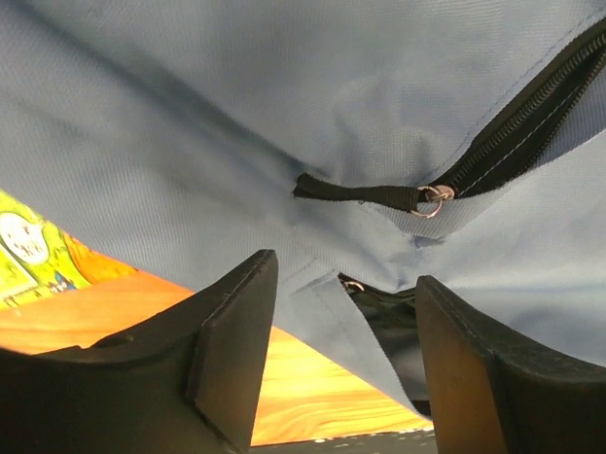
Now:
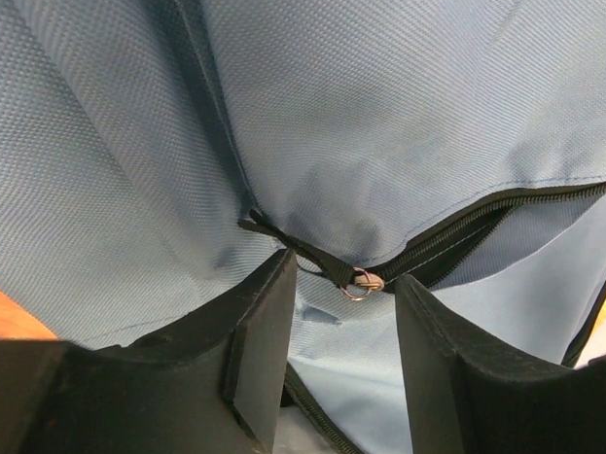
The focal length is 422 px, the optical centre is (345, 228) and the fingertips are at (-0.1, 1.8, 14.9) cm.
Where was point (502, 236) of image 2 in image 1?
out of view
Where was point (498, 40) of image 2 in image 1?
out of view
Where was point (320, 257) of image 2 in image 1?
[372, 195]
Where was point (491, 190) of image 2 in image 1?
[570, 36]
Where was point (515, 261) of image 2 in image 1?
out of view
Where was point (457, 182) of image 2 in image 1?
[514, 49]
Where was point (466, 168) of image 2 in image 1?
[516, 29]
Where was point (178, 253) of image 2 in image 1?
[256, 220]
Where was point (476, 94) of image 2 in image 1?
out of view
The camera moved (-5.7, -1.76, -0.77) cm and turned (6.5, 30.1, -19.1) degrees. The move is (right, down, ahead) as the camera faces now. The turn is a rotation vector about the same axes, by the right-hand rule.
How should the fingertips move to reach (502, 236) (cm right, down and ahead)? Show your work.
In image 1: out of view, so can't triangulate
Depth by eye ≈ 19.3 cm
Right of the camera = (x - centre x) · depth / focal length = (502 - 345) · 19.3 / 422 = 7.2 cm
Down from the camera = (y - centre y) · depth / focal length = (236 - 228) · 19.3 / 422 = 0.4 cm
Offset = (right, down, depth) - fingertips = (7.2, 0.4, 19.3) - (-0.1, 1.8, 14.9) = (7.3, -1.4, 4.4) cm
Is that point where the fingertips would close? no
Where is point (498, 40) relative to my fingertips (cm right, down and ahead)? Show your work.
In image 1: out of view, so can't triangulate
Depth by eye ≈ 13.8 cm
Right of the camera = (x - centre x) · depth / focal length = (498 - 345) · 13.8 / 422 = 5.0 cm
Down from the camera = (y - centre y) · depth / focal length = (40 - 228) · 13.8 / 422 = -6.1 cm
Offset = (right, down, depth) - fingertips = (5.0, -6.1, 13.8) - (-0.1, 1.8, 14.9) = (5.1, -7.9, -1.1) cm
Is that point where the fingertips would close? no
